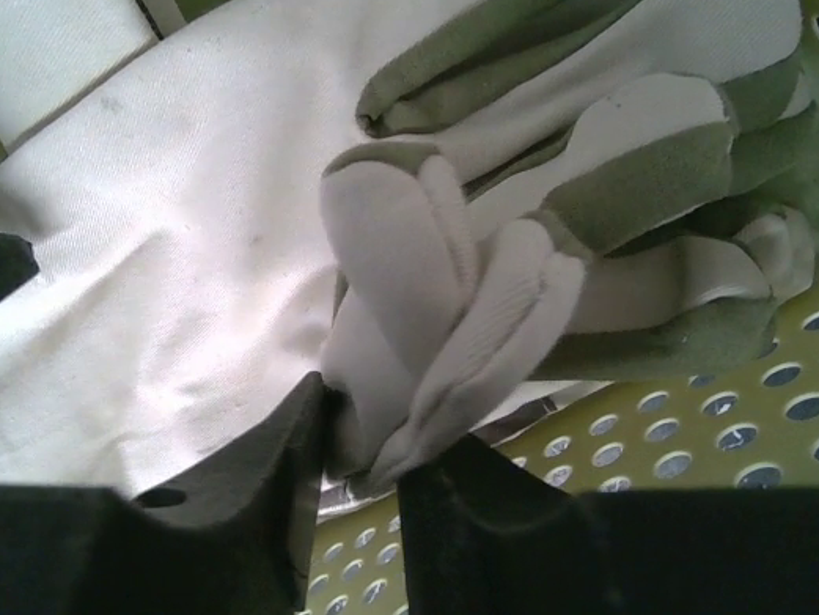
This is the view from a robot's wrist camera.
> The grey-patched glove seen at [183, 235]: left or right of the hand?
Left
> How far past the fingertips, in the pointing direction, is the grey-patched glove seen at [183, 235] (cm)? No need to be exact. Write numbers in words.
Four centimetres
